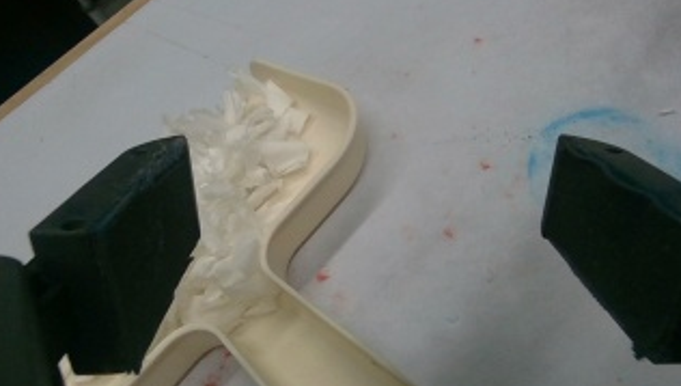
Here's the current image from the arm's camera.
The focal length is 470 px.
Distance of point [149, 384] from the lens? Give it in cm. 15.1 cm
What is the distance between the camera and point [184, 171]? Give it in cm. 9.9 cm
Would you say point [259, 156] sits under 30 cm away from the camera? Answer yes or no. yes
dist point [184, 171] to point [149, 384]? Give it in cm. 9.0 cm
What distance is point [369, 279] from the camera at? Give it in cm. 15.5 cm
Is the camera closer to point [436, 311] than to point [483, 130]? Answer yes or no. yes
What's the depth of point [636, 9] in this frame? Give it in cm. 18.1 cm
